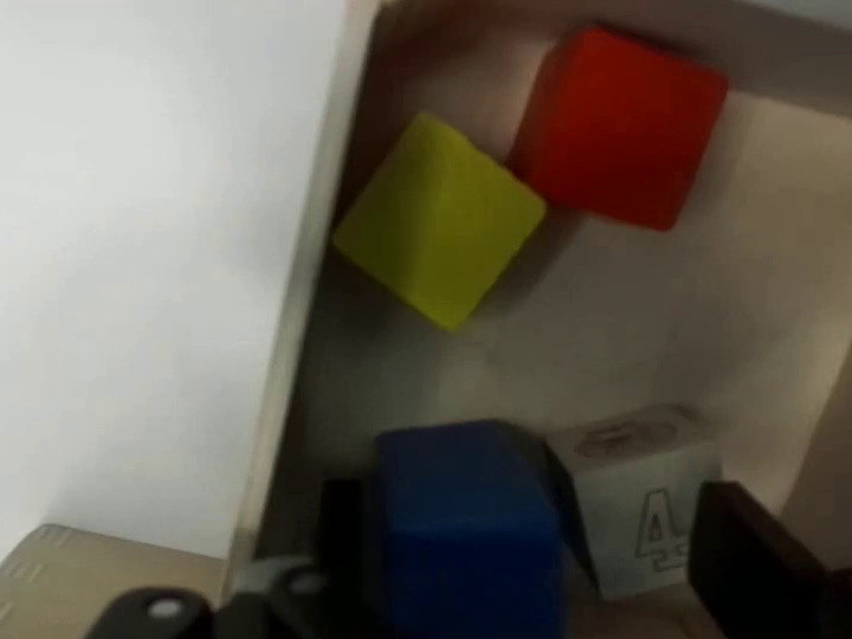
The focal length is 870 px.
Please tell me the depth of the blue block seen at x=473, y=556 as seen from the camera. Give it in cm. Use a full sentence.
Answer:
The blue block seen at x=473, y=556 has a depth from the camera of 15.3 centimeters.
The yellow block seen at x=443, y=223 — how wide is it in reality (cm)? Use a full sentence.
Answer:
The width across the yellow block seen at x=443, y=223 works out to 3.1 centimeters.
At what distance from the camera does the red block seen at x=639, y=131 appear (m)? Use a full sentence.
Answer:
Looking through the camera, the red block seen at x=639, y=131 is about 0.159 meters away.
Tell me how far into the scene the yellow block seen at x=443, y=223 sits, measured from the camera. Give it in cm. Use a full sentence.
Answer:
The distance between the lens and the yellow block seen at x=443, y=223 is 16.2 centimeters.
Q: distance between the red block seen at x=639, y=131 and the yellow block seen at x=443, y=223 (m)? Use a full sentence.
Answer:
distance from the red block seen at x=639, y=131 to the yellow block seen at x=443, y=223 is roughly 0.039 meters
